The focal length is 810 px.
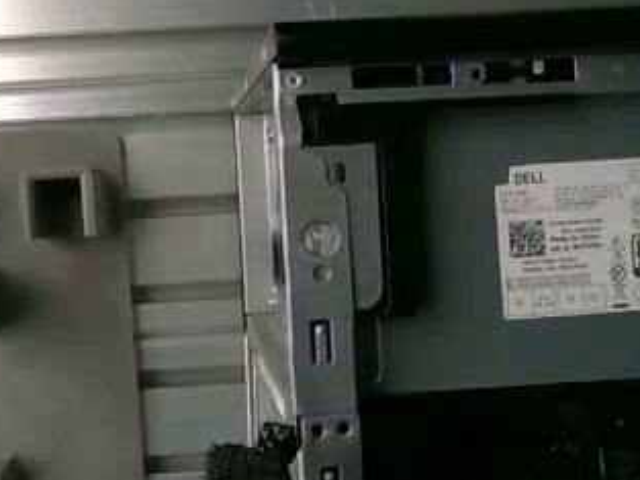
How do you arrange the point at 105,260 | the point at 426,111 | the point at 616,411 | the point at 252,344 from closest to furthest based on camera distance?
the point at 426,111 → the point at 252,344 → the point at 105,260 → the point at 616,411

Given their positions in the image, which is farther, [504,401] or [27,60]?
[504,401]

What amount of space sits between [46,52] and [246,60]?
9.4 cm

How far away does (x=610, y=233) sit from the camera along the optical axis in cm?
24.1

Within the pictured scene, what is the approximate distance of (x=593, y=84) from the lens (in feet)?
0.746

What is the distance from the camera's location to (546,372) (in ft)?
0.788

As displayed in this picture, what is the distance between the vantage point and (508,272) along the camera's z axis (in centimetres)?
23.6

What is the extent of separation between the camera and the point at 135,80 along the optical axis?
367 millimetres

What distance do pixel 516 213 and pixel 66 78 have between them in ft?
0.731

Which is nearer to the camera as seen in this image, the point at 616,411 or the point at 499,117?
the point at 499,117

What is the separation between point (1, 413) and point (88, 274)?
75 mm

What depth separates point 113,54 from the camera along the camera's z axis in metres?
0.365

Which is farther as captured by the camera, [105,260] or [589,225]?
[105,260]

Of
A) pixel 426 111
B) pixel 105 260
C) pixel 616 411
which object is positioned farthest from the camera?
pixel 616 411

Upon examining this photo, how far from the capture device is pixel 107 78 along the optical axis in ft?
1.197

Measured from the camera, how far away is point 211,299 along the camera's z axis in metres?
0.380

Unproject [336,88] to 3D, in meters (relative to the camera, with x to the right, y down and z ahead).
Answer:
(0.004, -0.040, 0.215)

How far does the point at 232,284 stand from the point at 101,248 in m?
0.063

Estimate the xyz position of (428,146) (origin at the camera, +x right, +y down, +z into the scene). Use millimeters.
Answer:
(29, -26, 229)

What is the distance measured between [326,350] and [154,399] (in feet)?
0.610

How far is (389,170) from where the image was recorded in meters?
0.226

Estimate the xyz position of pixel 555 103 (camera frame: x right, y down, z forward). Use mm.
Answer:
(65, -39, 235)

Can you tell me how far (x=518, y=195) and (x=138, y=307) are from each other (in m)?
0.202
